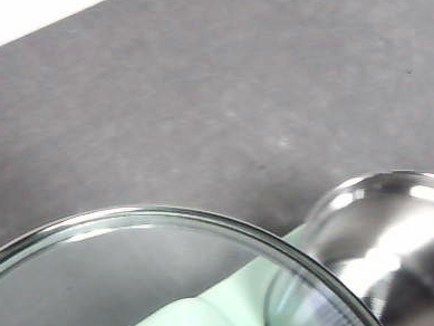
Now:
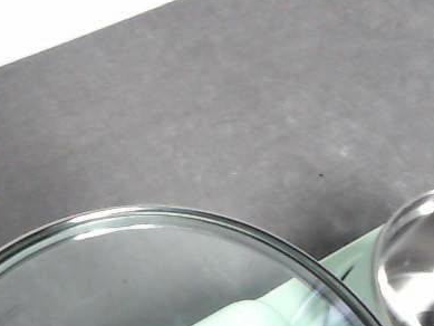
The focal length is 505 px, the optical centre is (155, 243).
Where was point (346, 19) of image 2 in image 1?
[281, 9]
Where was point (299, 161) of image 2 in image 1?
[239, 154]
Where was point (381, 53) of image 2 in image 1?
[316, 40]
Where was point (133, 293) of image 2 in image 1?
[74, 300]
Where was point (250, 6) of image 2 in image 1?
[185, 0]
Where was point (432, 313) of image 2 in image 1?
[368, 298]
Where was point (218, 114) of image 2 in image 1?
[156, 112]
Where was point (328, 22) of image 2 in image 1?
[263, 13]
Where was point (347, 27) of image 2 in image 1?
[282, 16]
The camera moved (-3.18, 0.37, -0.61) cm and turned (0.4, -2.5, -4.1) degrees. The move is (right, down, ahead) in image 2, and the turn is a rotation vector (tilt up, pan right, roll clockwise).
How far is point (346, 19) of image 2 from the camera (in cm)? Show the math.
In image 1: (281, 9)
Lens distortion: small
Corrected for the turn = (281, 9) rotated by (-0.4, 2.5, 4.1) degrees = (321, 21)
Shift in x = 321 - 346 = -25 px
Pixels from centre = 321 - 155 = 166 px
Depth = (focal length · move right - pixels from centre · move ahead) / shift = (505 · (-3.18) - 166 · (-0.61)) / (-25) = (-1605.9 - (-101.26)) / (-25) = -1504.64 / (-25) = 60.2 cm
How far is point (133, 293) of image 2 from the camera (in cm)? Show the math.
In image 1: (74, 300)
Lens distortion: small
Corrected for the turn = (74, 300) rotated by (-0.4, 2.5, 4.1) degrees = (92, 298)
Shift in x = 92 - 133 = -41 px
Pixels from centre = 92 - 155 = -63 px
Depth = (focal length · move right - pixels from centre · move ahead) / shift = (505 · (-3.18) - (-63) · (-0.61)) / (-41) = (-1605.9 - 38.43) / (-41) = -1644.33 / (-41) = 40.1 cm
